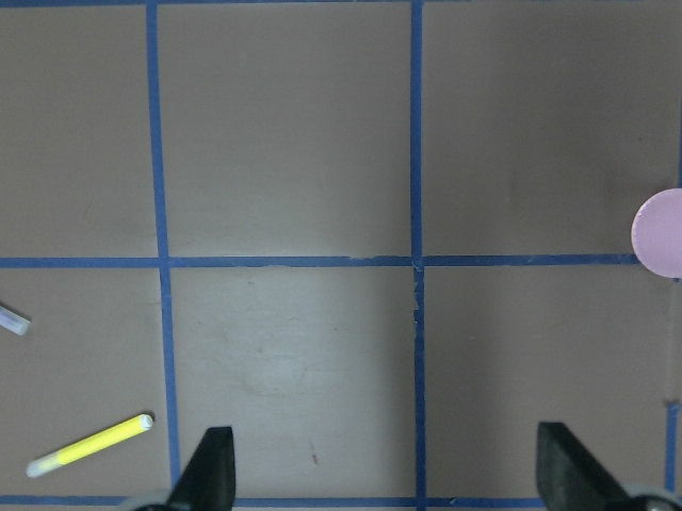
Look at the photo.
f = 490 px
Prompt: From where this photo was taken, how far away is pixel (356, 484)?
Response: 19.1in

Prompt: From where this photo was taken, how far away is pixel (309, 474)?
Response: 19.1in

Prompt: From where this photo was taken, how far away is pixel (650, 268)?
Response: 17.7in

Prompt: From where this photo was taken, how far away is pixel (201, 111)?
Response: 17.9in

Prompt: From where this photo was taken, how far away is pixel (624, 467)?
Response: 18.8in

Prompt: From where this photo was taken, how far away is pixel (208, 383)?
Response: 18.9in

